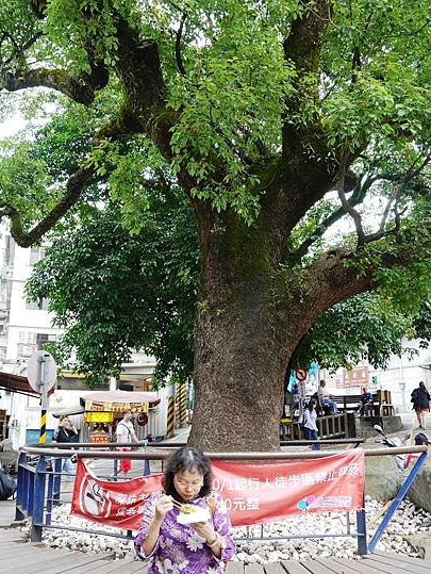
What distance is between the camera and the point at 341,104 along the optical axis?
5.97 metres

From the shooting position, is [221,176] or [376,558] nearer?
[376,558]

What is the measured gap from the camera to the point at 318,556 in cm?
514

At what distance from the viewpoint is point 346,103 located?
5933mm

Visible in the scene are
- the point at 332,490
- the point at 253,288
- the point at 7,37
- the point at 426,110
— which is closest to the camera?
the point at 332,490

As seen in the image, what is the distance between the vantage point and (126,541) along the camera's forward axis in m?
5.71

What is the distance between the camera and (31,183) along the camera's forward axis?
12776 mm

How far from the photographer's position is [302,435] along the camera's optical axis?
16.6 metres

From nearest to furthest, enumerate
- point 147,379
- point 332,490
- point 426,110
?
point 332,490, point 426,110, point 147,379

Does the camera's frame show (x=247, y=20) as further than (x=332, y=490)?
Yes

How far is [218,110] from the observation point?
616 centimetres

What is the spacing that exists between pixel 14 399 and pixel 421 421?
20.9 metres

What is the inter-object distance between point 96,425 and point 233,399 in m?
22.0

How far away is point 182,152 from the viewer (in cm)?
695

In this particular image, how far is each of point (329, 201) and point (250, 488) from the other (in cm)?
1151

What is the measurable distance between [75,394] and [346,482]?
27783 millimetres

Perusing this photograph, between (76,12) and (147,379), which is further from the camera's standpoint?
(147,379)

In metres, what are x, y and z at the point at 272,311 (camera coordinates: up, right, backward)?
(-0.31, 0.73, -6.97)

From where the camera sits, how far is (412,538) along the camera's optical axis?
6045 millimetres

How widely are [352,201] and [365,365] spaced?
3162 centimetres

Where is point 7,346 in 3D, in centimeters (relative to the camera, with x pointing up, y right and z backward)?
(-341, -1188, -3125)

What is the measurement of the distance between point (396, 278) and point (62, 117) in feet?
38.3

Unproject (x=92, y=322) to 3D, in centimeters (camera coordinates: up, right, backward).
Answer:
(-89, -313, -1389)
